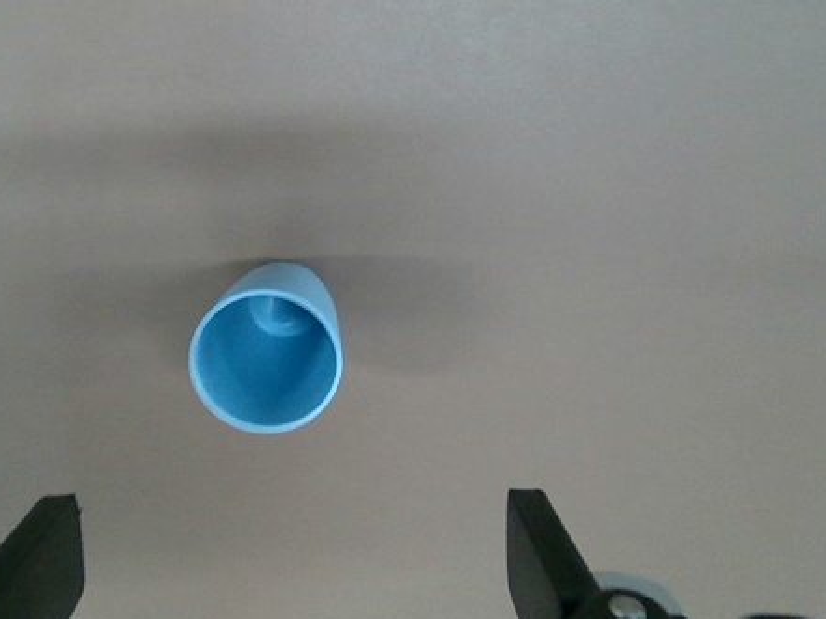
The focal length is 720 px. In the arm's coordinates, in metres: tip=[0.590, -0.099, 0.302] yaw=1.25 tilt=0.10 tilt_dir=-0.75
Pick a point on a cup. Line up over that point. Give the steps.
Cup: pixel (269, 351)
Where the gripper would land: (340, 237)
Gap right in the image: about -0.046 m
Gap up in the image: about -0.072 m
Image right, in the arm's axes = (cos(yaw), sin(yaw)) = (cos(1.25), sin(1.25)) = (0.315, 0.949)
Image up, in the arm's axes = (-sin(yaw), cos(yaw)) = (-0.949, 0.315)
Move = gap right * image right + gap up * image up = -0.046 * (0.315, 0.949) + (-0.072) * (-0.949, 0.315) = (0.054, -0.066) m
New position = tip + move = (0.590, -0.099) + (0.054, -0.066) = (0.644, -0.165) m
Distance to move = sqrt(0.054^2 + (-0.066)^2) = 0.085 m
Lined up before the move (within 0.02 m)? 0.085 >= 0.02, so no
